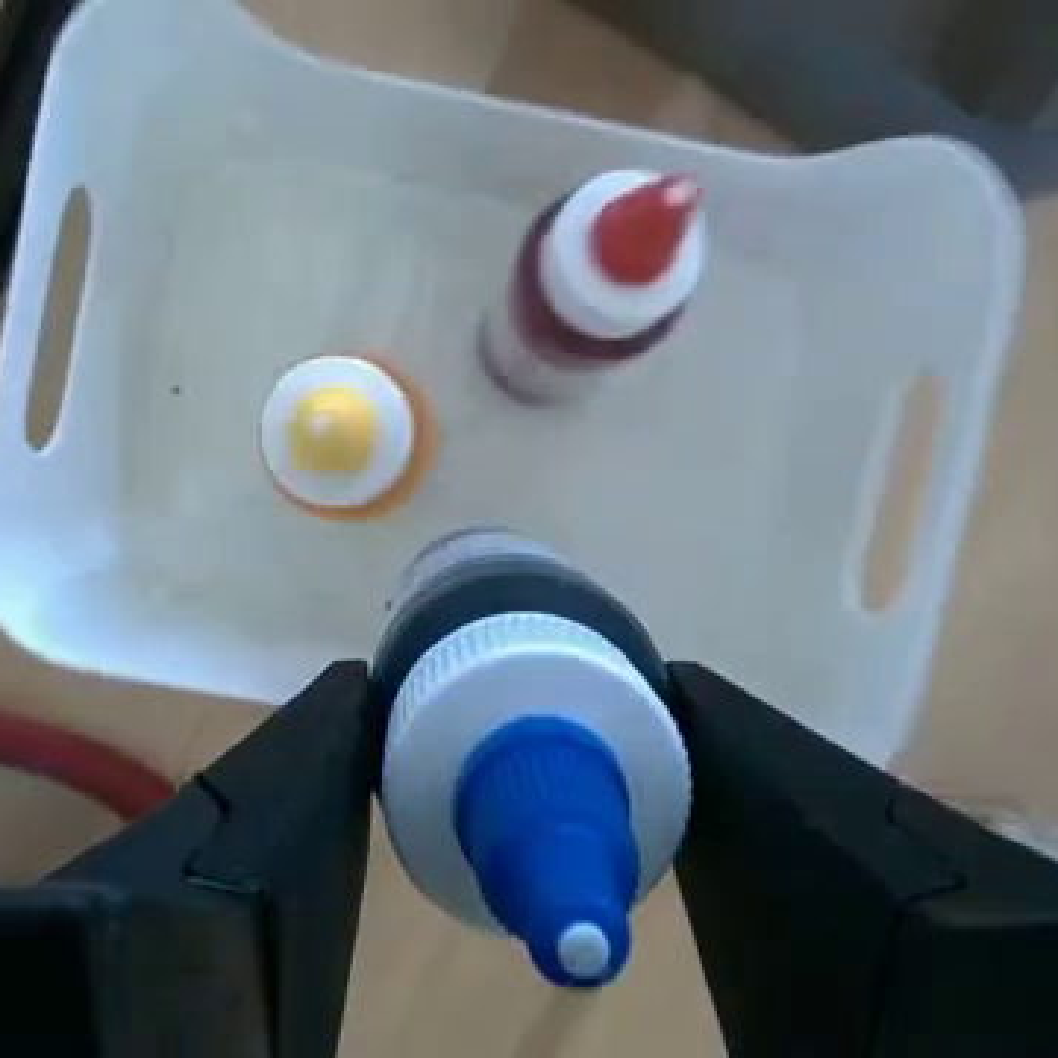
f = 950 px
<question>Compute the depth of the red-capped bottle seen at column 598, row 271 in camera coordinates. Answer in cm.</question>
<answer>16.5</answer>
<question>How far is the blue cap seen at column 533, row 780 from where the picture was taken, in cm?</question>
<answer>7.4</answer>
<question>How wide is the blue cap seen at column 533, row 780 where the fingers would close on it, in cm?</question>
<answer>1.2</answer>
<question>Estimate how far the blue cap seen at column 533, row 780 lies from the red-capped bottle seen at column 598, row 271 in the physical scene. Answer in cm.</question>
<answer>11.4</answer>
